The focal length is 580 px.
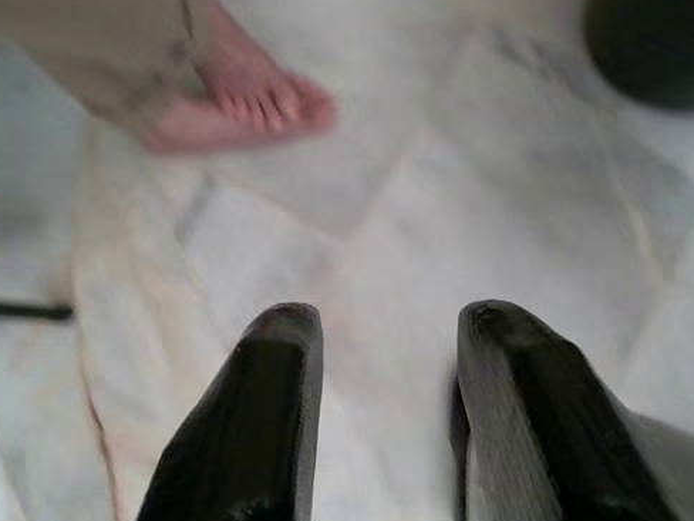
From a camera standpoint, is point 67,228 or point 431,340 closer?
point 431,340

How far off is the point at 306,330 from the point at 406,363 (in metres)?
0.57

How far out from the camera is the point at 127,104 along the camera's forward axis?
57.7 cm

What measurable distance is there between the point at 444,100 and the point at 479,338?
0.64 m

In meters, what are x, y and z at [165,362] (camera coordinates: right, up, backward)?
(-0.220, -0.123, -0.695)

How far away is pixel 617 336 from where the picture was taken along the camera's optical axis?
0.61m

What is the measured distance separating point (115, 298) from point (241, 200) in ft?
0.67

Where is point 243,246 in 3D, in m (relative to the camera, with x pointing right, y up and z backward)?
(-0.125, 0.016, -0.699)

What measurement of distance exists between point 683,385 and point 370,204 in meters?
0.39

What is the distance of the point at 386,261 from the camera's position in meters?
0.66

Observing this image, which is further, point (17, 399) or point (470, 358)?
point (17, 399)

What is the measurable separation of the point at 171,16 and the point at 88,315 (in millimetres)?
422

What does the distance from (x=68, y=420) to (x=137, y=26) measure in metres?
0.50

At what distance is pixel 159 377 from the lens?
69.4cm

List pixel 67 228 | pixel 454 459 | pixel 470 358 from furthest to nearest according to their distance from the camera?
pixel 67 228
pixel 454 459
pixel 470 358

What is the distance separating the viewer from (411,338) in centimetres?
64.4

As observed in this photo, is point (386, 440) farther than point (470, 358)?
Yes

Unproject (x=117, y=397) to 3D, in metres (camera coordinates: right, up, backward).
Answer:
(-0.281, -0.168, -0.700)

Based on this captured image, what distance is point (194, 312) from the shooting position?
699mm

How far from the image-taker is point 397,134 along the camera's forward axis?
68.8 cm

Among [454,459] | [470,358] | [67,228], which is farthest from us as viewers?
[67,228]

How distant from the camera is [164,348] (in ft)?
2.29

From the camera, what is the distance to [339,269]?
2.206 feet
